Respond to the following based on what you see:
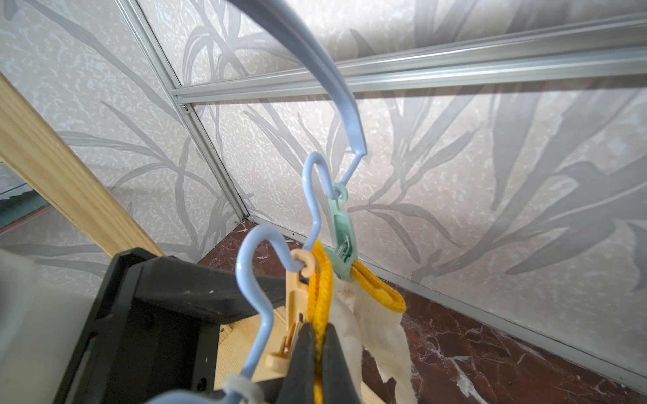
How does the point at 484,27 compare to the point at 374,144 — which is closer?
the point at 484,27

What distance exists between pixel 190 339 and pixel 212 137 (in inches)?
24.33

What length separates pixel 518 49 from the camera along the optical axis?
18.3 cm

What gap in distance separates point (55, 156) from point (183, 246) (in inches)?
19.62

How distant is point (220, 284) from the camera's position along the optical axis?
11.2 centimetres

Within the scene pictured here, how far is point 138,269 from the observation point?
11.5 centimetres

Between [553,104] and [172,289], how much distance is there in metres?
0.34

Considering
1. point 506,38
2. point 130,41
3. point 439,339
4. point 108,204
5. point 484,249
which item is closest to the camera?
point 506,38

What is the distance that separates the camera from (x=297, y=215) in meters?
0.63

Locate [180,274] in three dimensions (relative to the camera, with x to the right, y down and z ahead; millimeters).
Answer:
(-68, 33, 114)

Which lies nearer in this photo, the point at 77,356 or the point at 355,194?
the point at 77,356

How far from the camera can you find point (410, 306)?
0.44m

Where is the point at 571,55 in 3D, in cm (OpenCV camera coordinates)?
(19.1, -10.3, 17.0)

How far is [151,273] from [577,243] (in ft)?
1.41

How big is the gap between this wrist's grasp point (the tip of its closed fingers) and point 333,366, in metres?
0.03

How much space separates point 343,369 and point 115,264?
0.13m

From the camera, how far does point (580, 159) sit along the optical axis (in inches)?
9.04

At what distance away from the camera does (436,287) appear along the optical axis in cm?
45.8

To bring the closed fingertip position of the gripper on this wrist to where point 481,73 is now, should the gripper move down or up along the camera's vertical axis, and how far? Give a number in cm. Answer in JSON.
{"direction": "up", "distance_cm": 15.8}

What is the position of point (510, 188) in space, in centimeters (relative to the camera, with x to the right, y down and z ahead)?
(24.2, -1.8, 28.3)

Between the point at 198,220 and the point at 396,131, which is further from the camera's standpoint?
the point at 198,220

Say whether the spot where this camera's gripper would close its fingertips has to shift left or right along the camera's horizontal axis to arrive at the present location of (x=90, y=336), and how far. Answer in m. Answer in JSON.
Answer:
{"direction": "left", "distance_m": 0.106}

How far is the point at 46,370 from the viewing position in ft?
0.33

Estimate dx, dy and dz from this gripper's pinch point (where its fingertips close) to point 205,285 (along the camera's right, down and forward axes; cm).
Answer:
(-5.5, -1.3, 1.7)

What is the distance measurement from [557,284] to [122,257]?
48.9 centimetres

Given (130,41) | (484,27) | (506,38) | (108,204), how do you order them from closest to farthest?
(506,38) < (484,27) < (108,204) < (130,41)

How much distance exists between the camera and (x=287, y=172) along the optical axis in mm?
543
